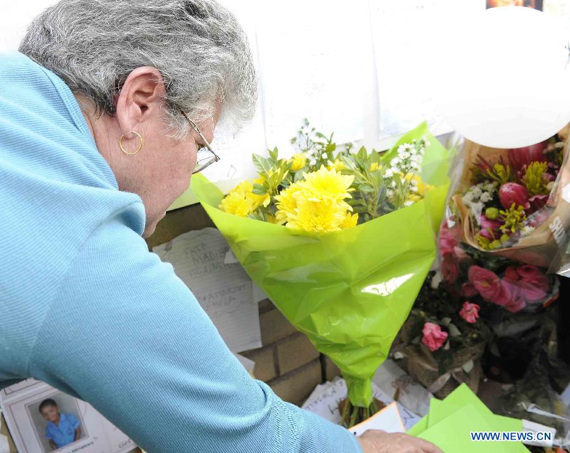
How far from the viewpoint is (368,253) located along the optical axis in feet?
2.73

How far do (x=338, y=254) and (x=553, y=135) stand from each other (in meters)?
0.45

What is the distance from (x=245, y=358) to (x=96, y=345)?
718 millimetres

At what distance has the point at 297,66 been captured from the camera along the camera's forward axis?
1021 mm

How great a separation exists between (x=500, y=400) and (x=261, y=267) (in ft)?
2.36

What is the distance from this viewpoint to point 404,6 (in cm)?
116

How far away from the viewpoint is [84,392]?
477 mm

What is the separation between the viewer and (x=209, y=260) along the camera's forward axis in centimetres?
107

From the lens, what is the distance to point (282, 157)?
99cm

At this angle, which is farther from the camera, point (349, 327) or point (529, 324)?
point (529, 324)

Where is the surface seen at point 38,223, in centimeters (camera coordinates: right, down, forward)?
(-24, 0, 46)

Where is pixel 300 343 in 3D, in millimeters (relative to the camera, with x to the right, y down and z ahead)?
(42, 317, 1285)

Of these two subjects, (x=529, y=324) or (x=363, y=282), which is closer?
(x=363, y=282)

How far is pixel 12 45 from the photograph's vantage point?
0.76 meters

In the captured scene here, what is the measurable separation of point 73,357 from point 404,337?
0.89m

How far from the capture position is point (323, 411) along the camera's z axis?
3.95ft

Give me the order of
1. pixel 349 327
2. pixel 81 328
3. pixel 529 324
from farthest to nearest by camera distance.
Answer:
pixel 529 324 > pixel 349 327 > pixel 81 328

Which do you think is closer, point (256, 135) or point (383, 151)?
point (256, 135)

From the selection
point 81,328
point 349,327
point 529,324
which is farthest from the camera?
point 529,324

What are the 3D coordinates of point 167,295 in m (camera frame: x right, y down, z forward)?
(-0.13, 0.07, 0.51)

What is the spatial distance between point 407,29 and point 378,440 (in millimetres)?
950

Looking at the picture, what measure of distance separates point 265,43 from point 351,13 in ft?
0.81

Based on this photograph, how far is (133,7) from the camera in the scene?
60cm
